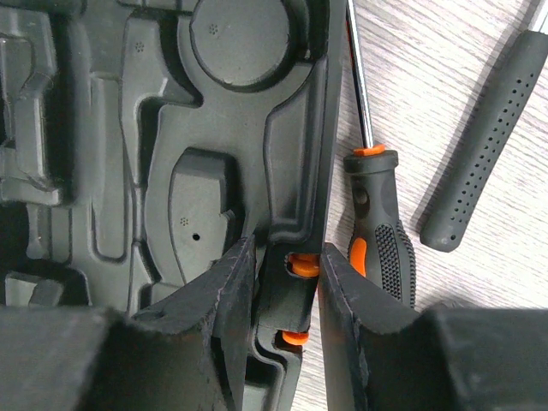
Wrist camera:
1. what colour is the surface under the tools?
Pale, whitish wood grain.
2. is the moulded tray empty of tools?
Yes, it looks empty.
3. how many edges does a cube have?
A cube has 12 edges.
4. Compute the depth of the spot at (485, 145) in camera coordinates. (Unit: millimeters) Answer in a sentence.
I'd estimate 167 millimeters.
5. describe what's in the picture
A gripper's two dark fingers are at the edge of a black moulded tool case with orange parts, next to a couple of dark-handled tools on a pale wood-grain surface.
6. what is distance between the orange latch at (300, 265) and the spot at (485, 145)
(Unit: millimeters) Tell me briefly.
Estimated: 107 millimeters.
